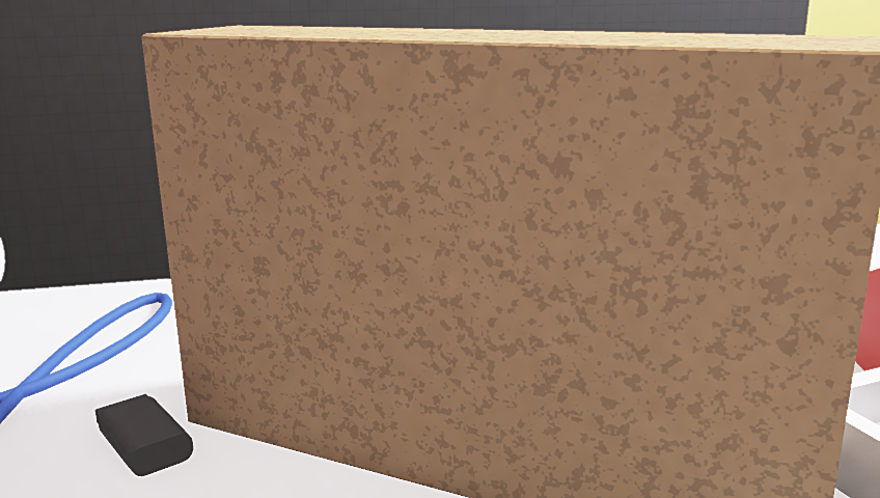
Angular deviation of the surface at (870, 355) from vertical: 0 deg
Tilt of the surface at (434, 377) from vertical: 0 deg
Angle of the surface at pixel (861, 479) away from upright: 0 deg
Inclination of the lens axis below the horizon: 18 deg
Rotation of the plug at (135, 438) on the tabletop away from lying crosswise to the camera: 52 deg
